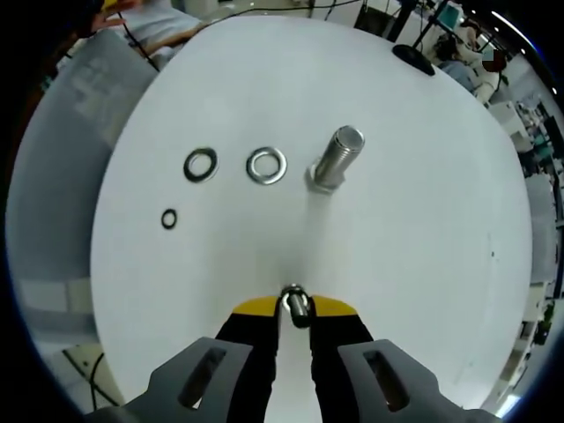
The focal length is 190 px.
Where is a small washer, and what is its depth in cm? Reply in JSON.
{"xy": [265, 180], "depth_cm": 15.4}
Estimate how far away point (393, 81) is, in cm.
19.9
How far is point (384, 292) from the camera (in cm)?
14.4
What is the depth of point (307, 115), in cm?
17.0
